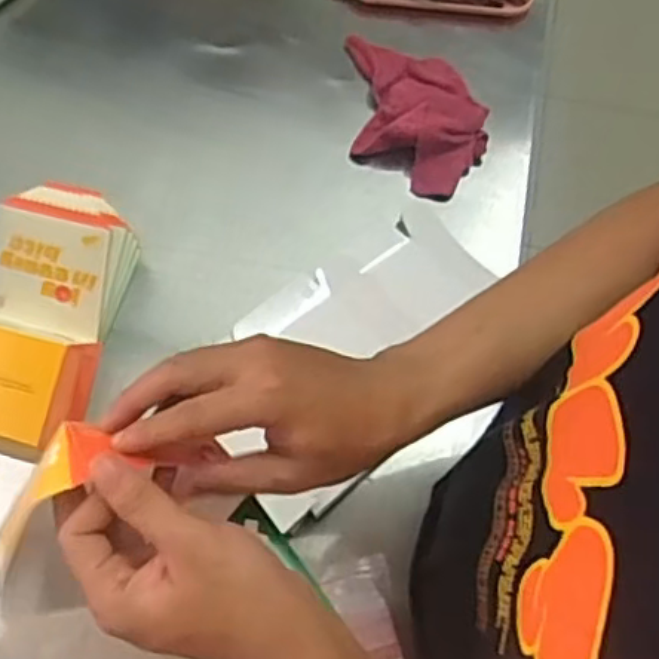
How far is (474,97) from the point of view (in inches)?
34.76

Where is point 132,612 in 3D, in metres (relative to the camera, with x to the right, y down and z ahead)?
(-0.085, 0.121, 0.371)

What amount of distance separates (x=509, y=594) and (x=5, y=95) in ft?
2.789

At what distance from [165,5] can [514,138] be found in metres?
0.456

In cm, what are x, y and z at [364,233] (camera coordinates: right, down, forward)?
(3.4, -9.6, 84.7)

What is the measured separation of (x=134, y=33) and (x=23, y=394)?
20.27 inches

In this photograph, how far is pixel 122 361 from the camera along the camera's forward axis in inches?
31.63

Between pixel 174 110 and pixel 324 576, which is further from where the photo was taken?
pixel 174 110

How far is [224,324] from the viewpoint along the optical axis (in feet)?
2.754

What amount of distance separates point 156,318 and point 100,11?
442 mm

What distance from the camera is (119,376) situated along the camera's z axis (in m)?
0.801

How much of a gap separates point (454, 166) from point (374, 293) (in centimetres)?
16.7

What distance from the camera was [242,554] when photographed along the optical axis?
382mm

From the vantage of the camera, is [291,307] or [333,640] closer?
[333,640]

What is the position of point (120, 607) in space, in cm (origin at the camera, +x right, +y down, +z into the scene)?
(-9.1, 12.0, 37.3)

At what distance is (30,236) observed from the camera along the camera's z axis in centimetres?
73.2

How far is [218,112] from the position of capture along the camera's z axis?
90.9 cm

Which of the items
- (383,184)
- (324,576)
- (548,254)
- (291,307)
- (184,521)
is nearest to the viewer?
(184,521)

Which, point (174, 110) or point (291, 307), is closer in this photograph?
point (291, 307)

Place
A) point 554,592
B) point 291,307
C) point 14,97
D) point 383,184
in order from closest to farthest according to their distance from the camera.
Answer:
1. point 554,592
2. point 291,307
3. point 383,184
4. point 14,97

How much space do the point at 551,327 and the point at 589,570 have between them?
17.3cm

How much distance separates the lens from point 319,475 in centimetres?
42.0

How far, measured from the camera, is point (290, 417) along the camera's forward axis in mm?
398
